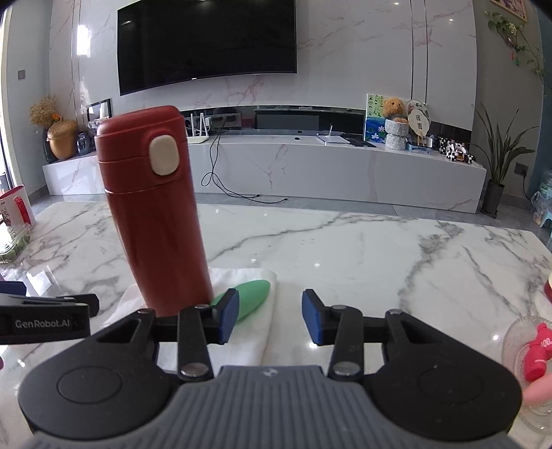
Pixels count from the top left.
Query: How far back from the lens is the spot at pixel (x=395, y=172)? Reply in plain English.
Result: The range from the camera to the spot at pixel (x=395, y=172) is 1286 mm.
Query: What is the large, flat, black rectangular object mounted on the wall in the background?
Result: It is a television.
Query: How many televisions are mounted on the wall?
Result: There is one television mounted on the wall.
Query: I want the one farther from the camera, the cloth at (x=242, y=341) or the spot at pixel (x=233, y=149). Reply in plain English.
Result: Out of the cloth at (x=242, y=341) and the spot at pixel (x=233, y=149), the one further from the camera is the spot at pixel (x=233, y=149).
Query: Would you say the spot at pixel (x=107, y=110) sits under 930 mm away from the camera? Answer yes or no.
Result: No
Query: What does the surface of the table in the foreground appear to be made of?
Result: White marble or marble-effect stone
